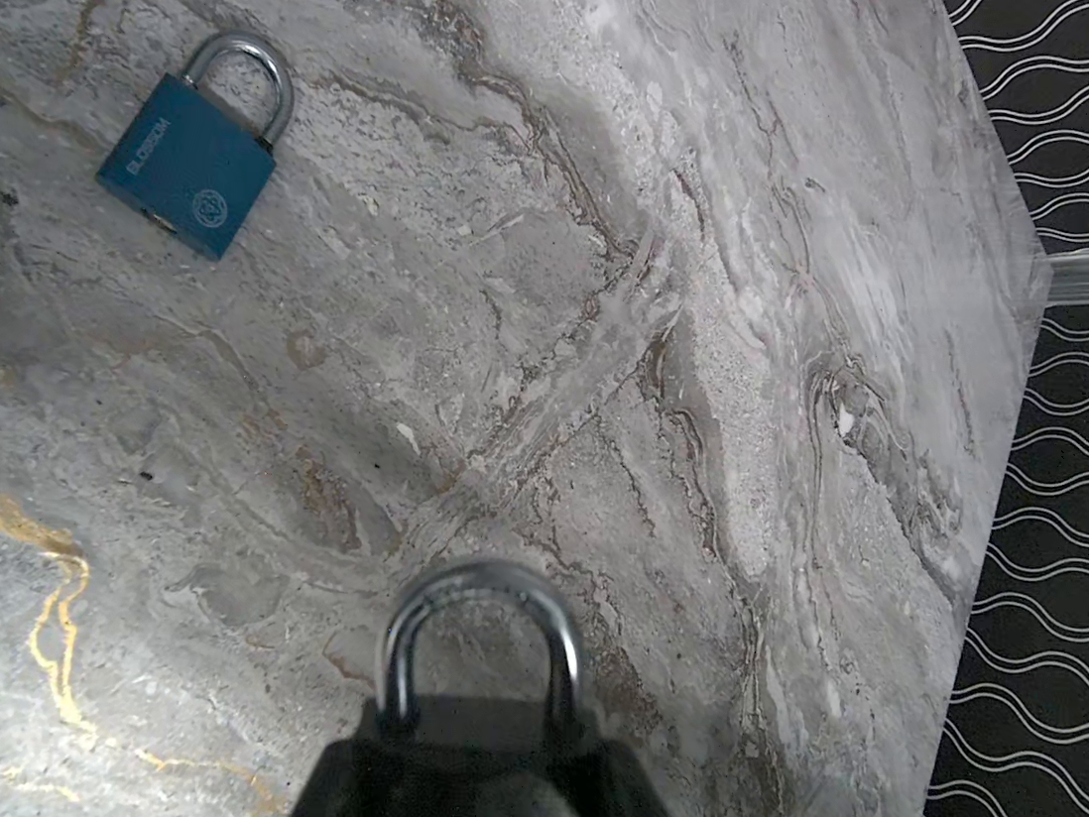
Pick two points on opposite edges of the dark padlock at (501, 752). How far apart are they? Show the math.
True span ≈ 3.0 cm
Edges: (361, 760), (598, 748)
Span in the image = √((598 − 361)² + (760 − 748)²) = 237 px
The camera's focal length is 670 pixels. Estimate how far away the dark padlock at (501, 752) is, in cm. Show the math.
Depth = focal length × true span ÷ span in the image = 670 × 3.0 ÷ 237 = 8.5 cm
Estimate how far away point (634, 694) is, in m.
0.335
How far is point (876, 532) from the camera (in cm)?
47.9
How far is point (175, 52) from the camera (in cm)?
19.9
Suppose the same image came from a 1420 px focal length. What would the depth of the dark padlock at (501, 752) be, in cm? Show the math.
Depth = focal length × true span ÷ span in the image = 1420 × 3.0 ÷ 237 = 18.0 cm
